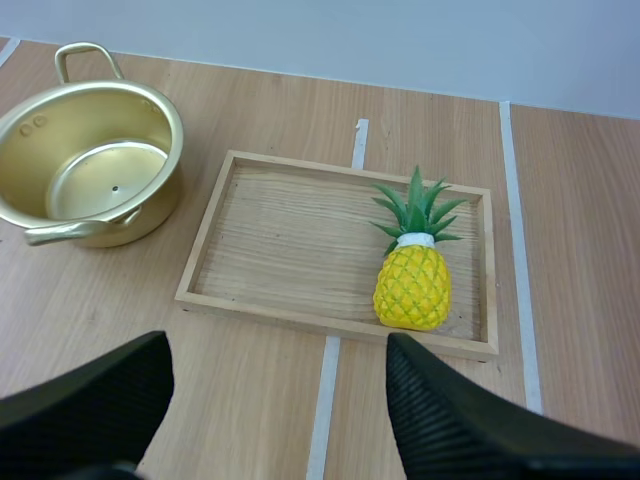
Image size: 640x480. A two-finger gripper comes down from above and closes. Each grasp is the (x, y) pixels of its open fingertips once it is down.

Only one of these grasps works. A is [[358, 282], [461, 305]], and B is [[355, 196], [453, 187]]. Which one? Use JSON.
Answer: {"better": "A", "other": "off_balance"}

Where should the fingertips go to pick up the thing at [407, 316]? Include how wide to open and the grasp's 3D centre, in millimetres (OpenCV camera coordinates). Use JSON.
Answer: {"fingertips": [[374, 253], [462, 246]], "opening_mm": 73, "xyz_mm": [78, 5, 313]}

